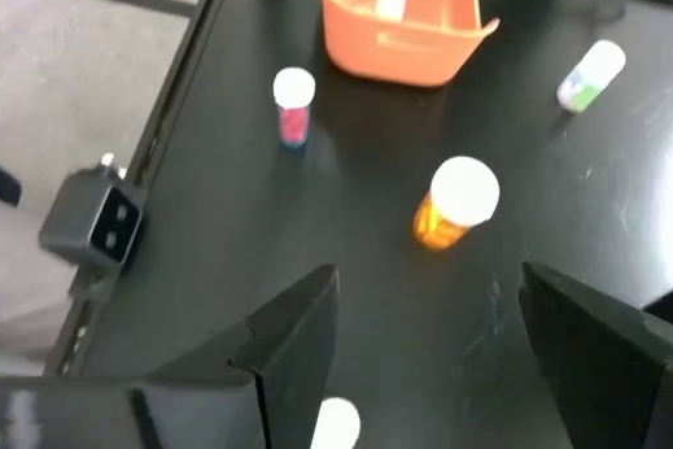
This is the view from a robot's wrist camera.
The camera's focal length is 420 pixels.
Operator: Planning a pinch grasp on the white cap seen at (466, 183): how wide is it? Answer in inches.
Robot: 1.8
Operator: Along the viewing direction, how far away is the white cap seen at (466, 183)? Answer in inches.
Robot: 10.8
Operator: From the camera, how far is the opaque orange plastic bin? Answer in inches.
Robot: 13.2
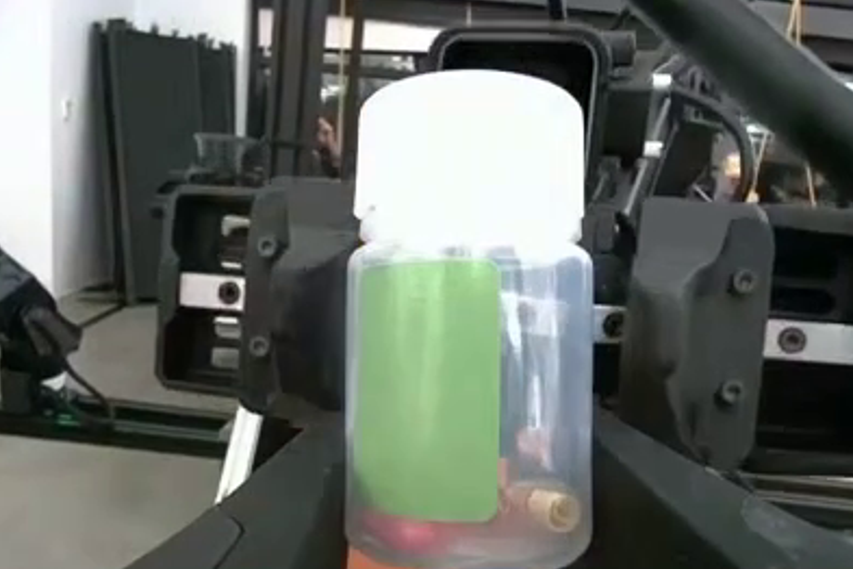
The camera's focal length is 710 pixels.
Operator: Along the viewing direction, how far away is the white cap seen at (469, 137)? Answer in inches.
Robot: 3.5
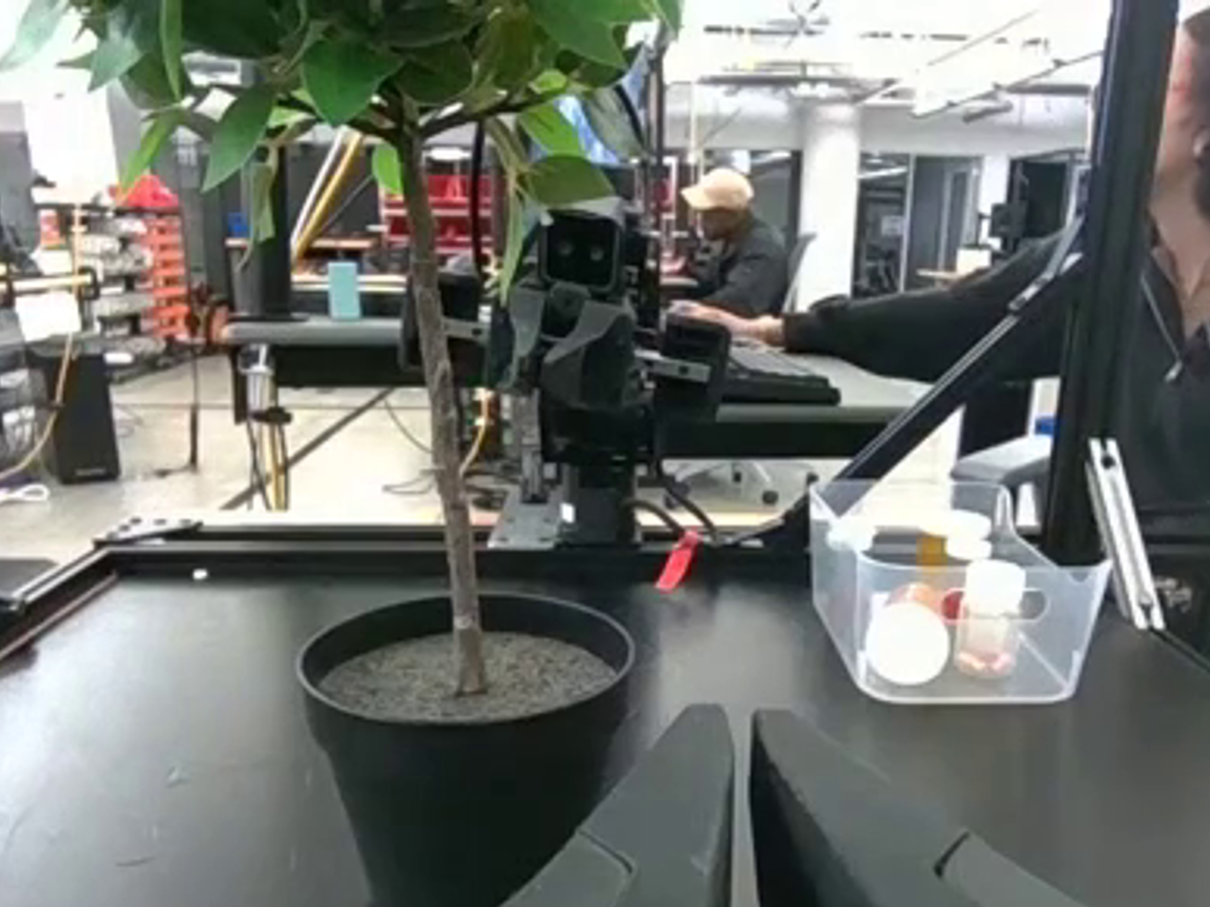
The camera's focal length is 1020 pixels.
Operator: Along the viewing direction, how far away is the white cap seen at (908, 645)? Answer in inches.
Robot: 22.7
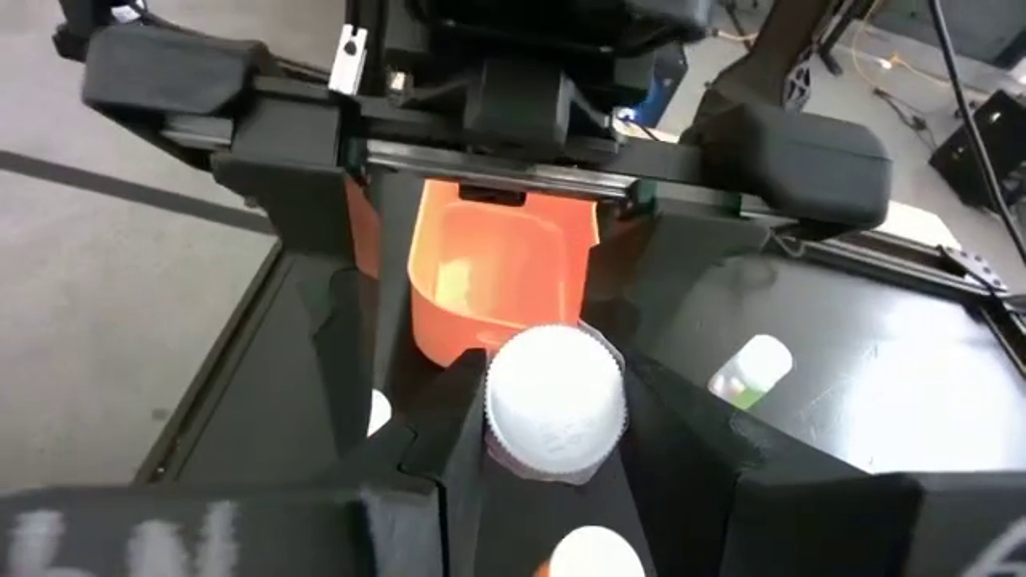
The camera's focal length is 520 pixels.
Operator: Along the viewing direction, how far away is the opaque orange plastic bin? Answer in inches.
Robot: 17.0
